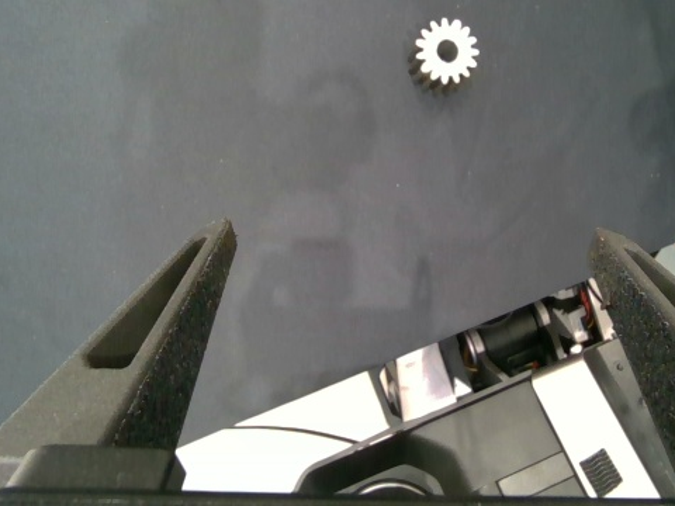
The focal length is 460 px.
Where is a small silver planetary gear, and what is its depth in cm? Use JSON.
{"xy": [445, 62], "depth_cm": 29.8}
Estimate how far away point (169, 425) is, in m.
0.085
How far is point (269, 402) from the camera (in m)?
0.319
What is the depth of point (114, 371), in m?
0.074
